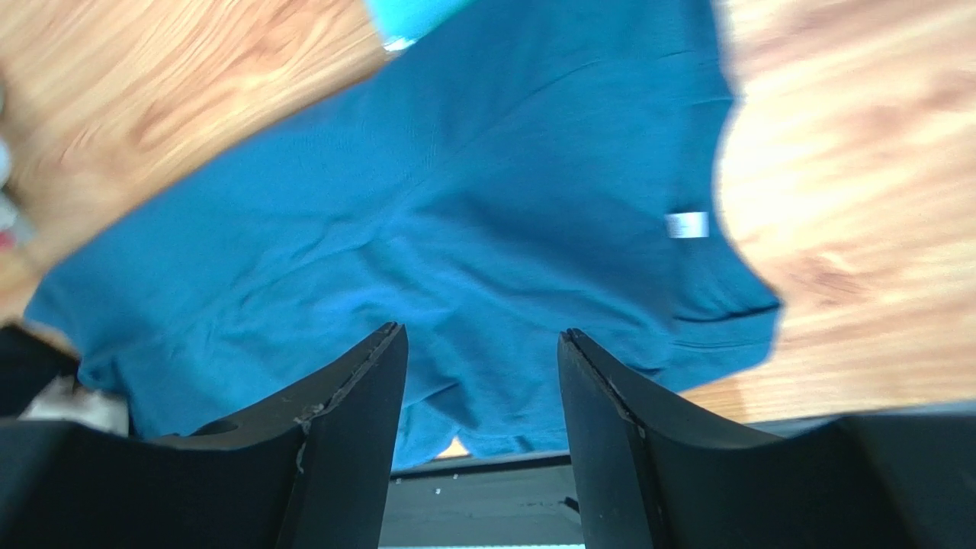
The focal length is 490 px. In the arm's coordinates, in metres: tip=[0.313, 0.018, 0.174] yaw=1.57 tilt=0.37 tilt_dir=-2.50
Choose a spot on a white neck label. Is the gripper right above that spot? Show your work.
White neck label: pixel (687, 225)
Spot straight below the gripper: (546, 150)
Gap right in the picture ≈ 0.083 m
Gap up in the picture ≈ -0.039 m
Picture right, in the arm's axes = (cos(yaw), sin(yaw)) = (cos(1.57), sin(1.57)) = (0.001, 1.000)
Picture up, in the arm's axes = (-sin(yaw), cos(yaw)) = (-1.000, 0.001)
Move = gap right * picture right + gap up * picture up = 0.083 * (0.001, 1.000) + (-0.039) * (-1.000, 0.001) = (0.039, 0.083) m
New position = tip + move = (0.313, 0.018) + (0.039, 0.083) = (0.352, 0.101) m
Length of the move = sqrt(0.039^2 + 0.083^2) = 0.092 m
Lined up (within 0.02 m)? 0.092 >= 0.02, so no
